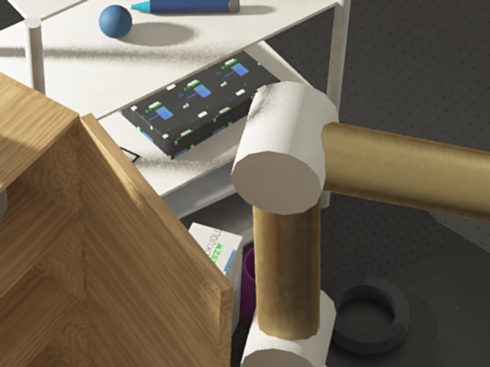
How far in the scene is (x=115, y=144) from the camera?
1667 millimetres

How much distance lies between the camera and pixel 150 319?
1.75 meters

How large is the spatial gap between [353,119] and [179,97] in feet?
4.88

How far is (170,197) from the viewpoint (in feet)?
7.81

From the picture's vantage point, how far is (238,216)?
231.9 cm

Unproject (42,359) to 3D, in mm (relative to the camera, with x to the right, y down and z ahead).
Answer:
(-233, 203, 2019)

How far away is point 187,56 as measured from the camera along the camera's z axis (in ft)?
6.70

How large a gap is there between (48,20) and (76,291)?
0.36 m

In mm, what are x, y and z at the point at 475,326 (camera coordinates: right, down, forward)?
(296, 185, 2261)

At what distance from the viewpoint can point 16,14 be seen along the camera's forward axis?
384.9cm

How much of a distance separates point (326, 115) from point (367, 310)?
19.90 inches

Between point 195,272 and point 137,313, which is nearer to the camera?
point 195,272

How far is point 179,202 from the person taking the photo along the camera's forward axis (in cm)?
237.5

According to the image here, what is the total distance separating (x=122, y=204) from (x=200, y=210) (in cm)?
58.3

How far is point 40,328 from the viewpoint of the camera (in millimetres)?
1872

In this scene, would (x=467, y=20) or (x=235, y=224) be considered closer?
(x=235, y=224)

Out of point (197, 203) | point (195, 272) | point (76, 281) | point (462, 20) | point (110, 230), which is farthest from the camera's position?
point (462, 20)
